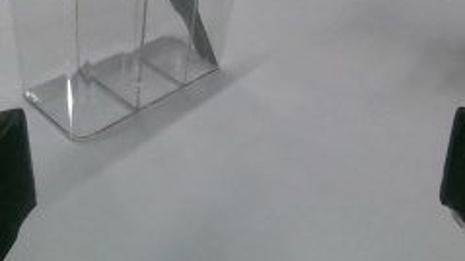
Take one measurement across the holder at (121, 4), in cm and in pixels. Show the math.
Real span ≈ 13.1 cm
Opposite edges: (13, 33), (230, 7)
Apparent span = √((230 − 13)² + (33 − 7)²) = 219 px
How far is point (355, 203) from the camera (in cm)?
22.1
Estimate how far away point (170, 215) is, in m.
0.199
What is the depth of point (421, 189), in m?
0.237
